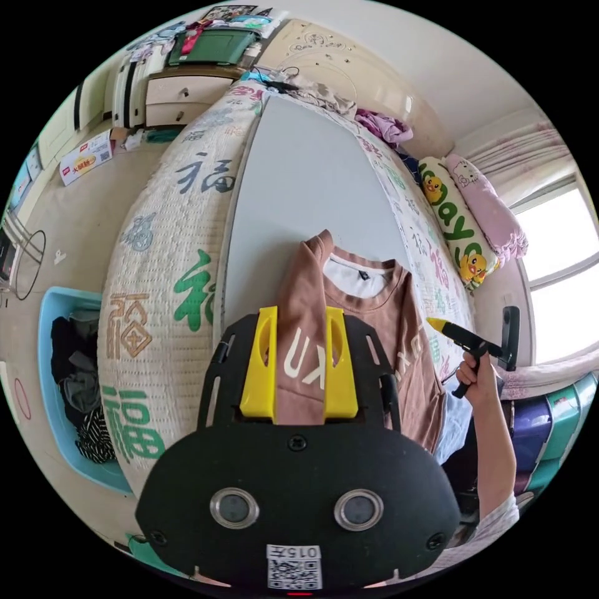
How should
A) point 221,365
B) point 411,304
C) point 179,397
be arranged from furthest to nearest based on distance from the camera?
point 411,304 > point 179,397 > point 221,365

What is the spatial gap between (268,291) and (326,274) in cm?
9.2

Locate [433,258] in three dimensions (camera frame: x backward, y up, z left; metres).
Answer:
(-0.558, 0.186, -0.520)

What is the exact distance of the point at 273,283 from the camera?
0.675ft

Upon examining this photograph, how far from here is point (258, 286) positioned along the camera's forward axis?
0.641 ft

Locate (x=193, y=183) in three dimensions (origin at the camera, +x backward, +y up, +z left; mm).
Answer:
(-199, 188, 167)

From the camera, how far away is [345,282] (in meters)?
0.26

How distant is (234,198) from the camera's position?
21.5cm

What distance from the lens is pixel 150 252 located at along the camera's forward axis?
0.16m

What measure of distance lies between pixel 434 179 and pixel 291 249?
1272mm

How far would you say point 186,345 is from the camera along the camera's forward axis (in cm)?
16.0

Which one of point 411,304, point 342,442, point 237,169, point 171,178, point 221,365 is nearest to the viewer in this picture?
point 342,442

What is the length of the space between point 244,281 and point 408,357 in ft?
1.02

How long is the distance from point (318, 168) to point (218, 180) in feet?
0.73

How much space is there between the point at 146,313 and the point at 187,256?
3.19 inches

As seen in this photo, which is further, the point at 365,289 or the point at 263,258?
the point at 365,289

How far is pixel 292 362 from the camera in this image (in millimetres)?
178

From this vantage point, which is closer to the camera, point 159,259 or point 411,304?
point 159,259

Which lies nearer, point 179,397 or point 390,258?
point 179,397

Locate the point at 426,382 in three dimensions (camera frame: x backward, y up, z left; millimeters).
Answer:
(-320, -176, -287)

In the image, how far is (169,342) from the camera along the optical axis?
0.500 feet

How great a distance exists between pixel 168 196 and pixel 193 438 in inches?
11.53

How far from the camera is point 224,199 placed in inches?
8.47
